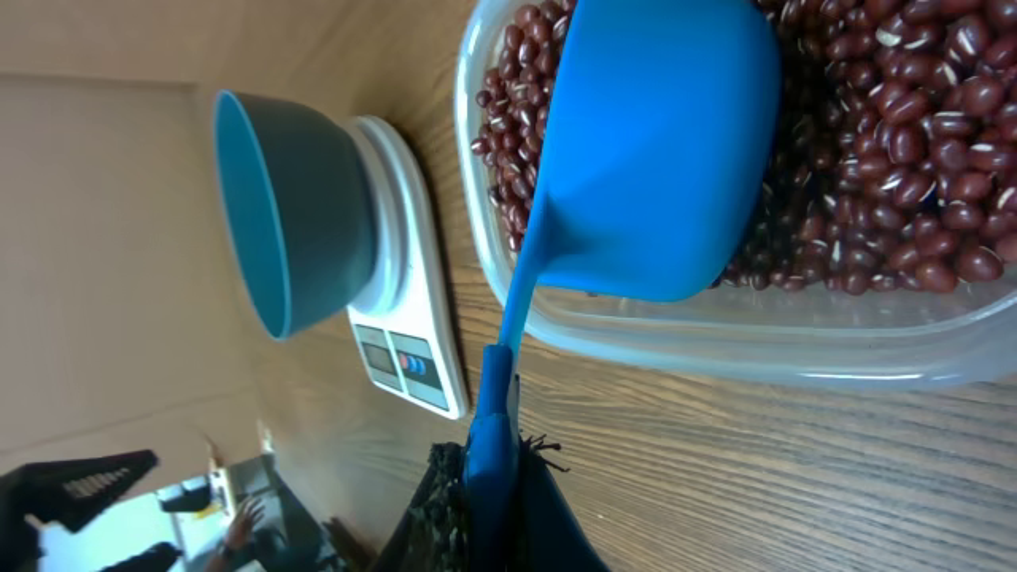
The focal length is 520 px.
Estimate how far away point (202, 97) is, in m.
0.955
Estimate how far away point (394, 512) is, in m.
0.541
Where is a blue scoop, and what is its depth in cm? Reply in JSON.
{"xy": [661, 119], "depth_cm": 11.3}
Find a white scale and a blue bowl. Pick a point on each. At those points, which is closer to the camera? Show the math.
White scale: at (398, 310), depth ≈ 37.5 cm
Blue bowl: at (294, 189), depth ≈ 28.1 cm
Depths: 28.1 < 37.5
Closer: blue bowl
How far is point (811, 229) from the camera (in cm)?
13.2
